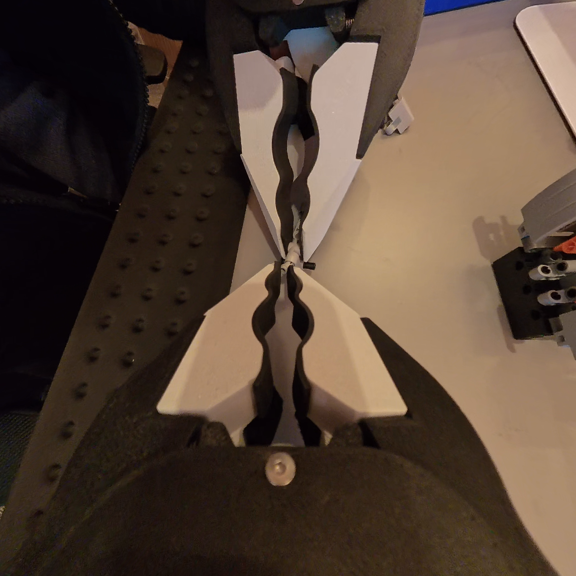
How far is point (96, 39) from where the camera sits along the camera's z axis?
176 mm

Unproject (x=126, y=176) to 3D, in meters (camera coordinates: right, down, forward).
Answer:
(-0.148, -0.102, 0.235)

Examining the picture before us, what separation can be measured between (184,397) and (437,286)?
0.607 ft

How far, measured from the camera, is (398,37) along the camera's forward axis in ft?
0.328

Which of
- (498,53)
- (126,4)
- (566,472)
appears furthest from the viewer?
(498,53)

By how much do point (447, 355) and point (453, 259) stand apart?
72mm

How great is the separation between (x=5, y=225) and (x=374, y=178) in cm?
25.7

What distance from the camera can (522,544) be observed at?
0.145ft

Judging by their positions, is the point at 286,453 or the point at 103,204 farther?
the point at 103,204

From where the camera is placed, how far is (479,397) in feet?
0.536

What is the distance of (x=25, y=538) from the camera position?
0.130m

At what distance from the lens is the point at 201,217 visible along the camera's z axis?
194mm

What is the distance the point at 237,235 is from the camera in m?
0.206

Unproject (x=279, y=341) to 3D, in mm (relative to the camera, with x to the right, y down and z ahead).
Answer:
(-6, 37, 180)

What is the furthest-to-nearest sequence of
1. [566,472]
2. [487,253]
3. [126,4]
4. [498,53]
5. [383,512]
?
1. [498,53]
2. [126,4]
3. [487,253]
4. [566,472]
5. [383,512]

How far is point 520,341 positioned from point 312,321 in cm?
16.8

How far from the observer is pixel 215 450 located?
0.168 feet

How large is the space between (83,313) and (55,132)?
13.8 centimetres

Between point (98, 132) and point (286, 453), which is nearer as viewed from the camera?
point (286, 453)

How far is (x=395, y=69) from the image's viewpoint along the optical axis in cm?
10.4

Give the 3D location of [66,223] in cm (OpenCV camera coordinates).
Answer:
(-15.6, -4.5, 18.0)

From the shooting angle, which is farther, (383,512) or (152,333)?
(152,333)

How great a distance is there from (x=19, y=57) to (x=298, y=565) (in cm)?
30.7
